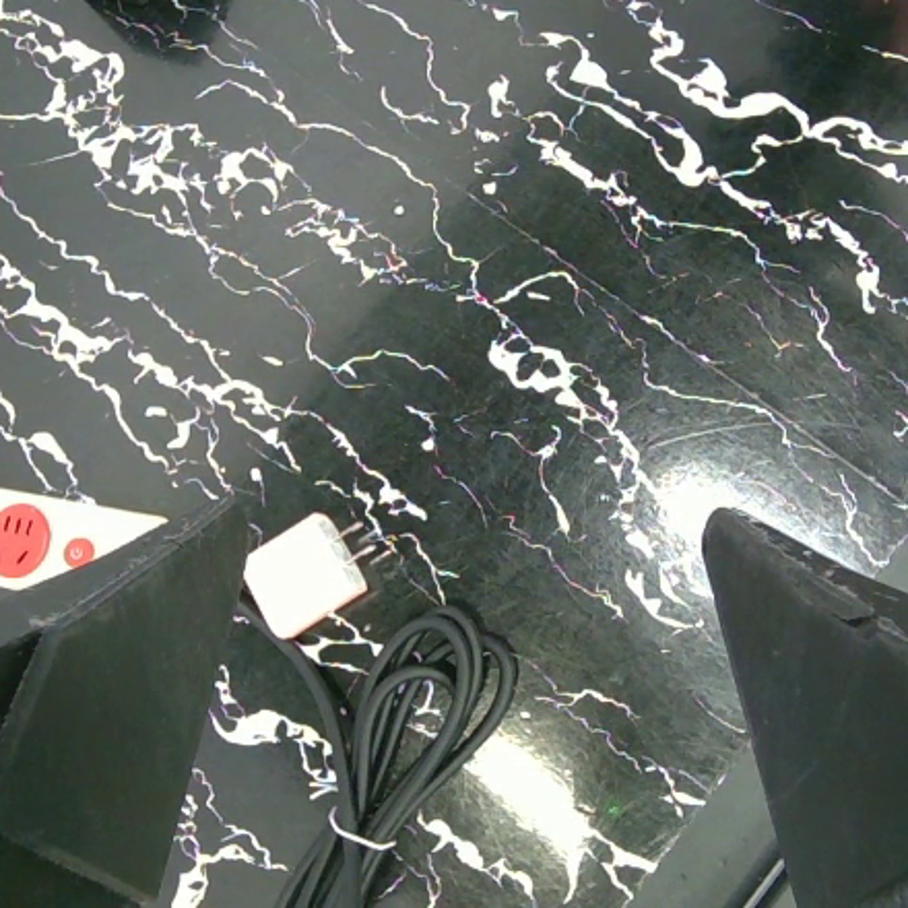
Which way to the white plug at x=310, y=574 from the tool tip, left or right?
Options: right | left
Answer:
left
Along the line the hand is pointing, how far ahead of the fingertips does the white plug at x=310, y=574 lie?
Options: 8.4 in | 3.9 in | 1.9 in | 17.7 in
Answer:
3.9 in
